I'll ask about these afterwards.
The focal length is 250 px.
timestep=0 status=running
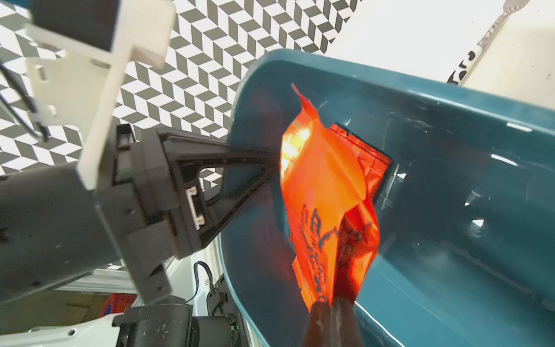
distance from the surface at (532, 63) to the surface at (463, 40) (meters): 0.08
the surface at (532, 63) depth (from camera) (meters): 0.20
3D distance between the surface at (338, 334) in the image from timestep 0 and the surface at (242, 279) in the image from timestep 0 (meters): 0.13
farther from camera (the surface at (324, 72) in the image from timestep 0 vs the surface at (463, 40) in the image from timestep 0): surface at (463, 40) in the image from timestep 0
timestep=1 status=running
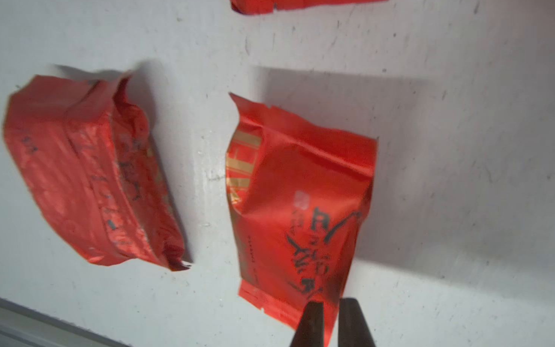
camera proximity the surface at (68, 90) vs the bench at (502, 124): bench at (502, 124)
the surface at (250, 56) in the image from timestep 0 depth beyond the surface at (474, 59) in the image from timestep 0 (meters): 0.25
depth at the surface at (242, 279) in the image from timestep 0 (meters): 0.19
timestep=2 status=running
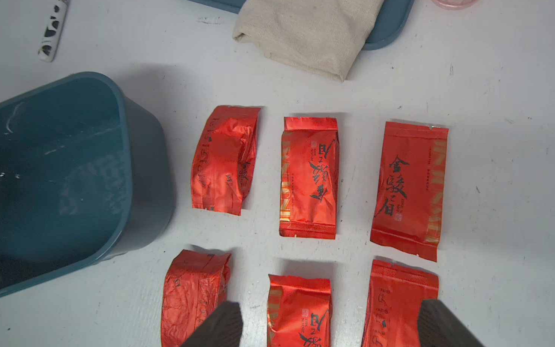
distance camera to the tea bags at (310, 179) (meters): 0.22
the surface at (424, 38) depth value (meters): 0.22
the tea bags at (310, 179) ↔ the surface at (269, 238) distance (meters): 0.06
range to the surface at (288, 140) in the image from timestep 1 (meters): 0.08
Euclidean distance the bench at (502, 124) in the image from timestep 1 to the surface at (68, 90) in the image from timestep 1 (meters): 0.17
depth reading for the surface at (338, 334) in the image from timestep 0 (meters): 0.07
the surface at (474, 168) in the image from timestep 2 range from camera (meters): 0.20
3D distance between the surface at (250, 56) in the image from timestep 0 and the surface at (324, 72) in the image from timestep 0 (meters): 0.42
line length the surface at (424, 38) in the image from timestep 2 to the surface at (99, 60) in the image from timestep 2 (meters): 0.39
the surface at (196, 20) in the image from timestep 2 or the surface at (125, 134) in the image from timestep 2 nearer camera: surface at (125, 134) in the image from timestep 2
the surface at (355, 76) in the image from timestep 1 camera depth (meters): 0.09
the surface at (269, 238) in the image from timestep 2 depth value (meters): 0.24
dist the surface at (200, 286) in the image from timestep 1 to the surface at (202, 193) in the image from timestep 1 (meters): 0.06
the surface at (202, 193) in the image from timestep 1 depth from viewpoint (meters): 0.13
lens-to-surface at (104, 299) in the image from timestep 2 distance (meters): 0.29
